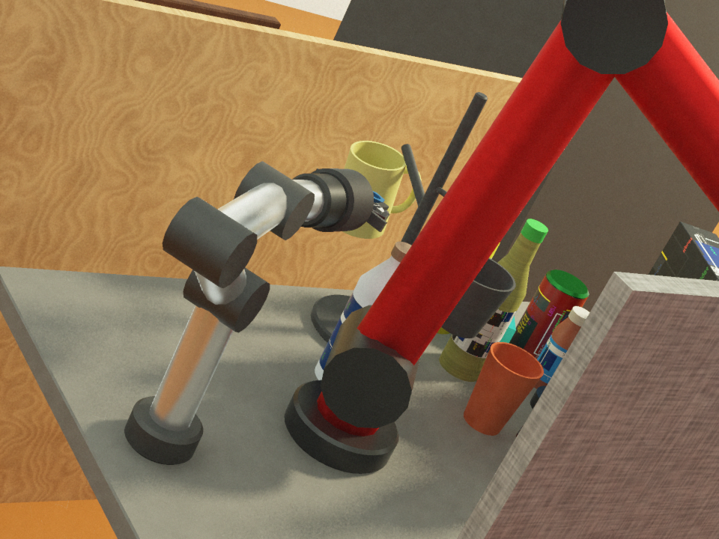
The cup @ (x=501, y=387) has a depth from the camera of 1.77 meters.
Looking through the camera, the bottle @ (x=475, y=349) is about 1.89 meters away.
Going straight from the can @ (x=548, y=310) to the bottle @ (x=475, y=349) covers 0.17 meters.
